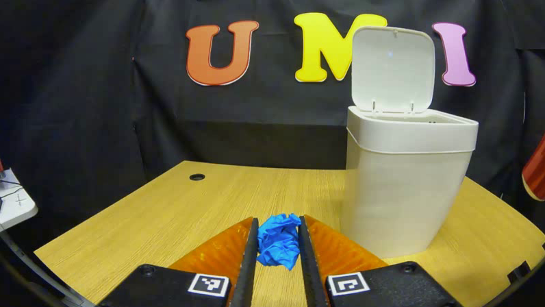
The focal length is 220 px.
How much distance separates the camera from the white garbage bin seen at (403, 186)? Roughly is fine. Approximately 10 inches
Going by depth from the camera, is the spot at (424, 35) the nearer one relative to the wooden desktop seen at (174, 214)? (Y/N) Y
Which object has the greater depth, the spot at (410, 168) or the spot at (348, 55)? The spot at (348, 55)
